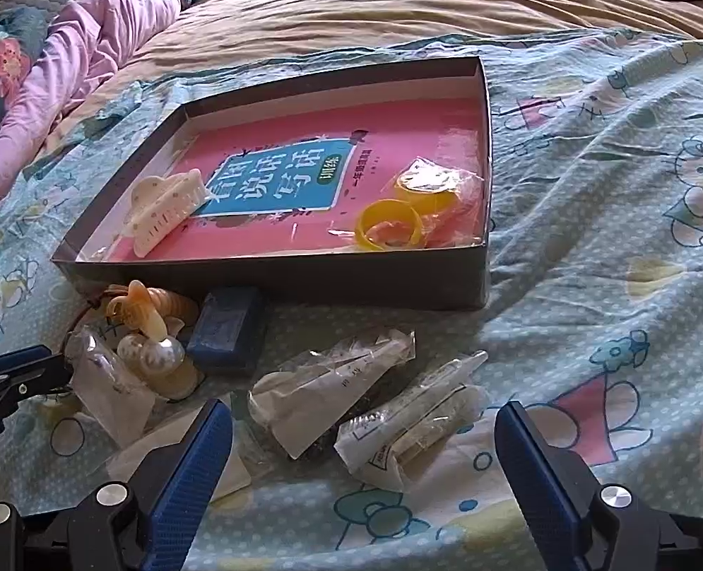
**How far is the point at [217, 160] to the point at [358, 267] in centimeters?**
23.4

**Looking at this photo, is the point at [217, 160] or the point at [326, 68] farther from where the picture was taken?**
point at [326, 68]

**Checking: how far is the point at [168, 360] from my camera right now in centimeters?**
19.9

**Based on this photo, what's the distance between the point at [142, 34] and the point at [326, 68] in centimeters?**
84.3

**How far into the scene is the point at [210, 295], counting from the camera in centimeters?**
22.6

